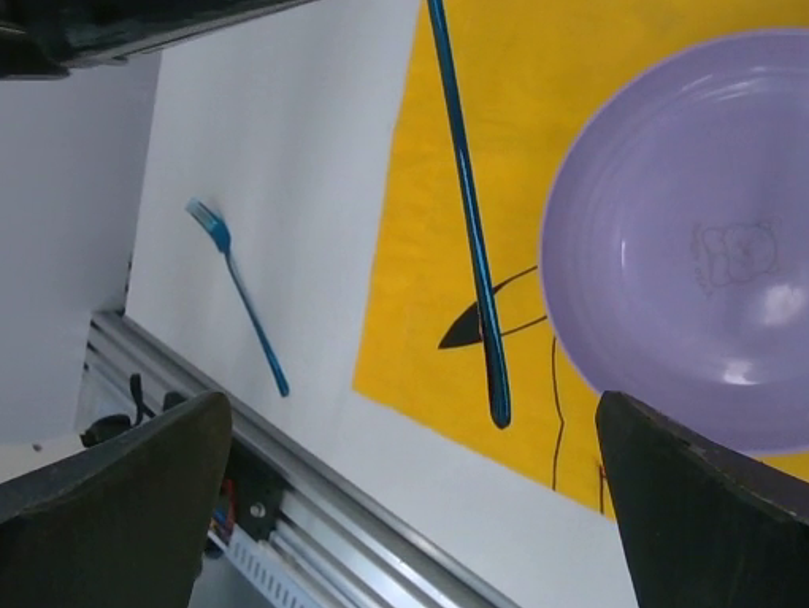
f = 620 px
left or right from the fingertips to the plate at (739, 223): right
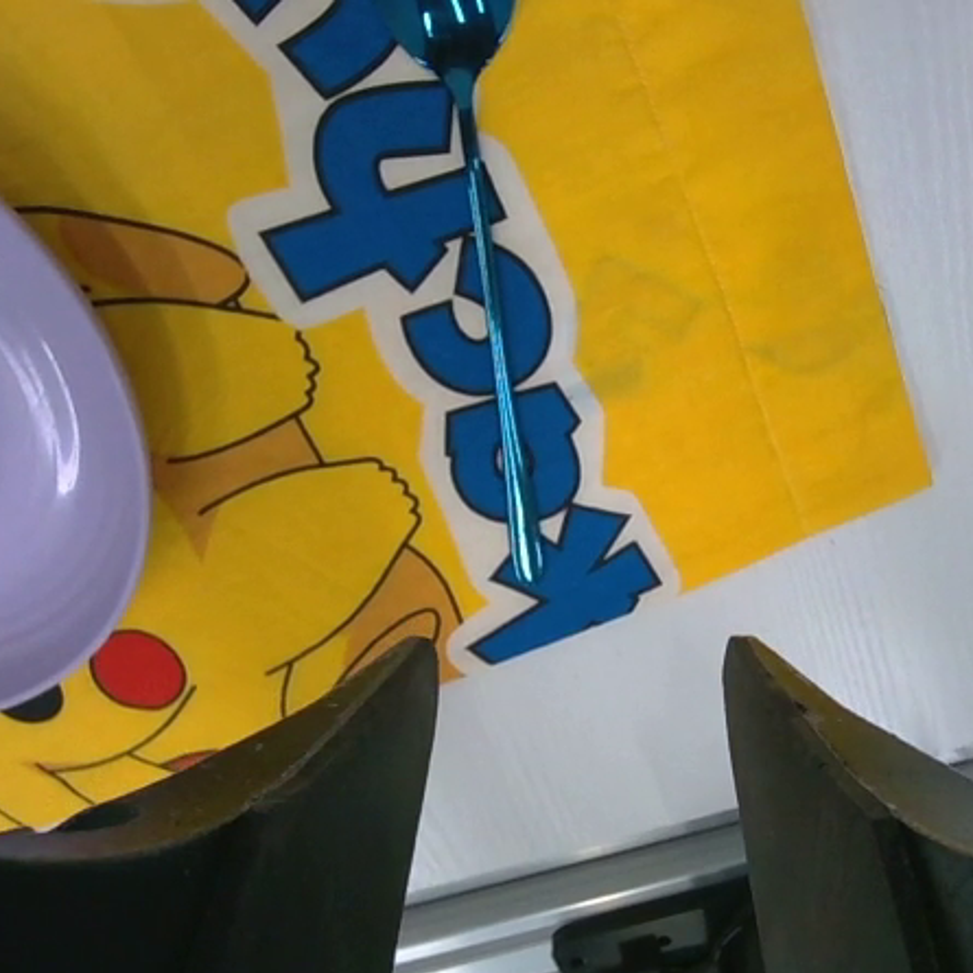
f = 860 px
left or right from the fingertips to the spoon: left
